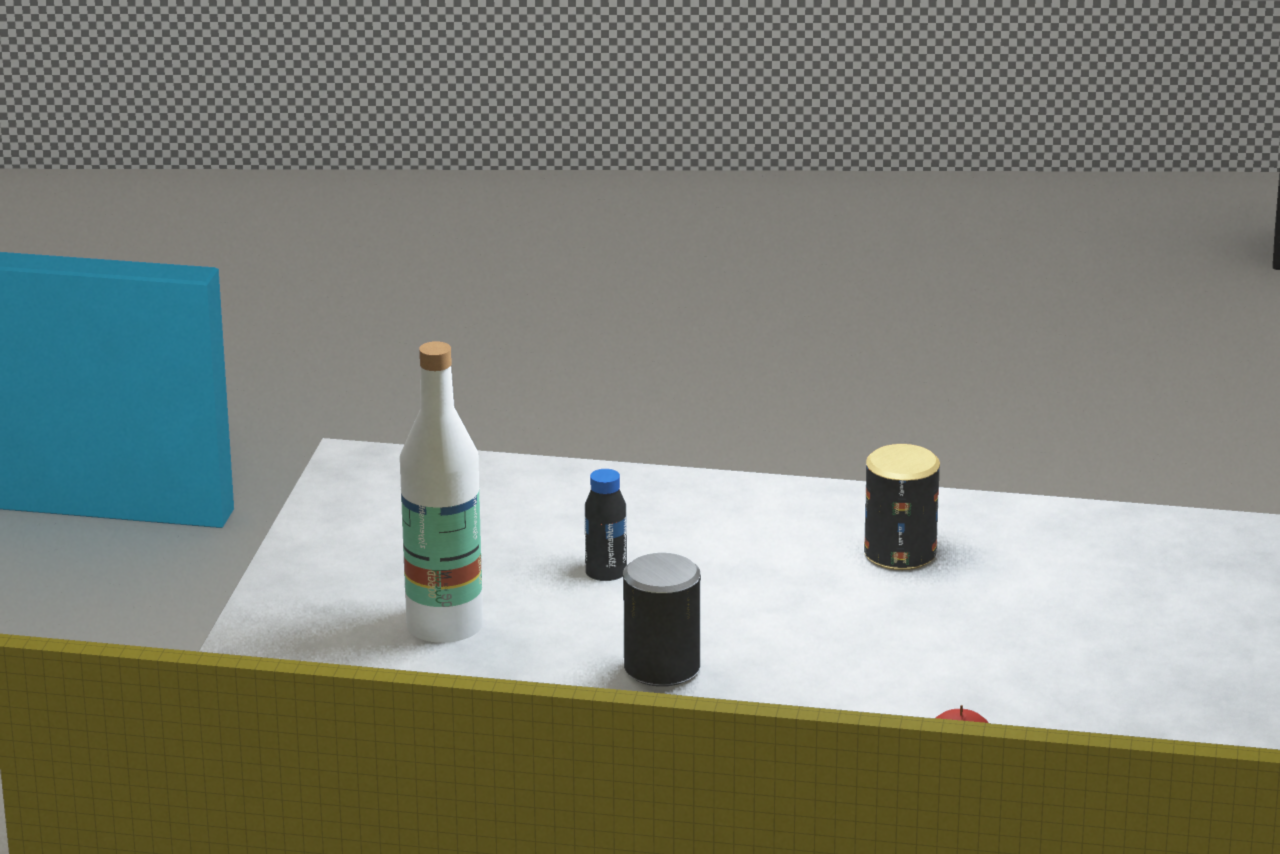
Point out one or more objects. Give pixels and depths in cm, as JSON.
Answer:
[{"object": "can", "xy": [901, 506], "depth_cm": 355.5}]

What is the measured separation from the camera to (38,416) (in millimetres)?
5037

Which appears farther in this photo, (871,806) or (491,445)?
(491,445)

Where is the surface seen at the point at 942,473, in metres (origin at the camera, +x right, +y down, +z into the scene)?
(0.445, 0.068, 5.208)

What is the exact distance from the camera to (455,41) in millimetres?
6143

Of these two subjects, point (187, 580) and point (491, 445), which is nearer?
point (187, 580)

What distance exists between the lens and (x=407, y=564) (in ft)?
11.32

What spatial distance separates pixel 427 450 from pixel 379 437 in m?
1.95

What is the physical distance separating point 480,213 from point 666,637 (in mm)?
2790

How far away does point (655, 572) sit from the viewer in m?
3.37

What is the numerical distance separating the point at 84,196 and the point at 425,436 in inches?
114.20

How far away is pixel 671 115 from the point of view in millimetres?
6197

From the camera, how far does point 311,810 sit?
2.91 metres

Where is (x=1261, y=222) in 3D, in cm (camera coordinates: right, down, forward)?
(105.7, -34.8, 602.5)

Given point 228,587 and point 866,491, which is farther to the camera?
point 228,587

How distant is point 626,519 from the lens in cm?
356.6

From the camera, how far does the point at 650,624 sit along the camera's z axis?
3358 millimetres

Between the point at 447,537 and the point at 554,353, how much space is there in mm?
2176
